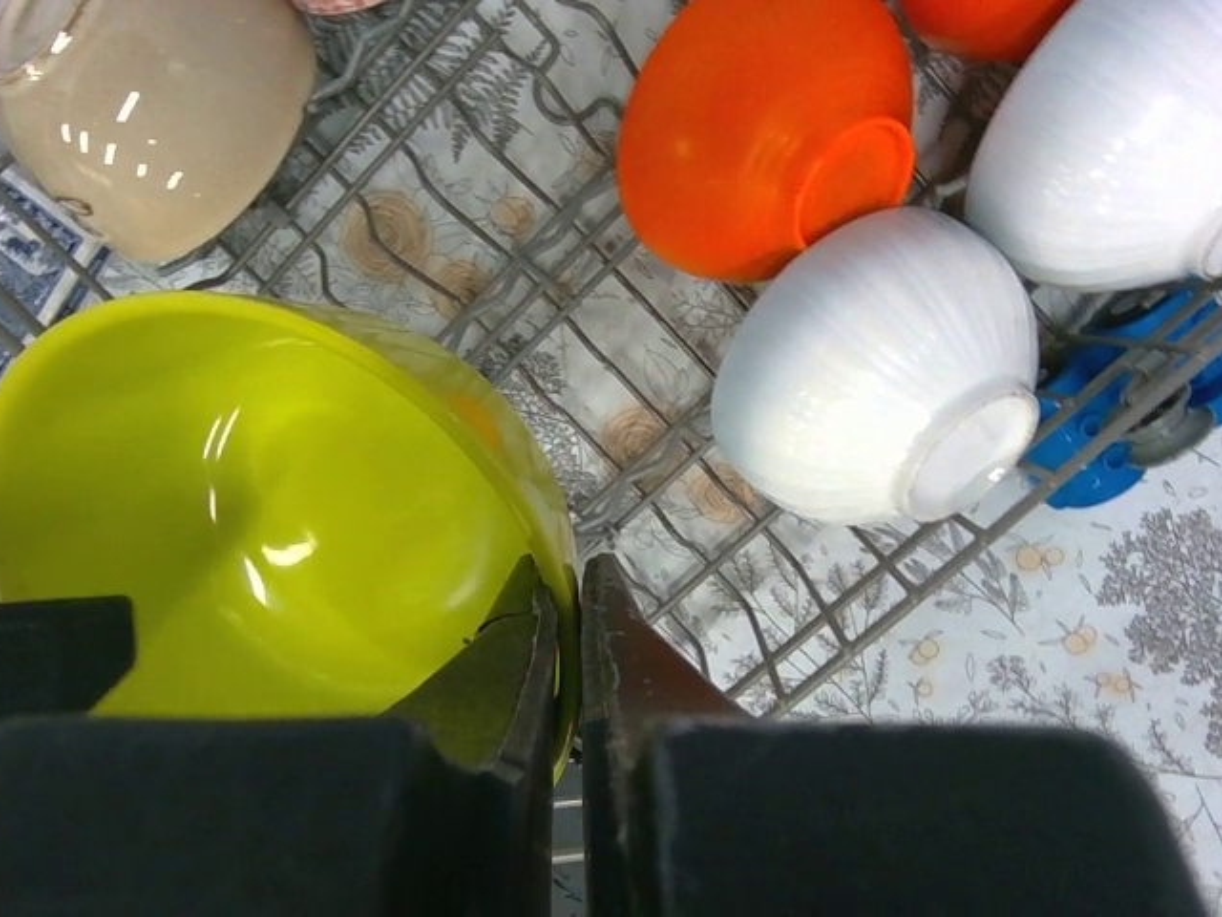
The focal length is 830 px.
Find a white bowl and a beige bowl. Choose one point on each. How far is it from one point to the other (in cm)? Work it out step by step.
White bowl: pixel (873, 392), depth: about 25.3 cm
Beige bowl: pixel (147, 90), depth: about 26.2 cm
Offset across the image: about 24.9 cm
Depth offset = 26.2 - 25.3 = 0.9 cm
Total distance = sqrt(offset across the image^2 + depth offset^2) = sqrt(24.9^2 + 0.9^2) = 24.9 cm
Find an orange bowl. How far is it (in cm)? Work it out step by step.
Position in the image: (766, 151)
Edges: (619, 141), (911, 141)
Span in the image = 911 - 619 = 292 px
True span: about 9.3 cm
Distance = focal length * true span / span in the image = 830 * 9.3 / 292 = 26.4 cm
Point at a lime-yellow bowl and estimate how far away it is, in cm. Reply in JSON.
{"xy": [254, 467], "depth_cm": 17.7}
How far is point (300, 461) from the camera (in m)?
0.176
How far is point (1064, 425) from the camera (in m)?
0.318
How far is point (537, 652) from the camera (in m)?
0.096
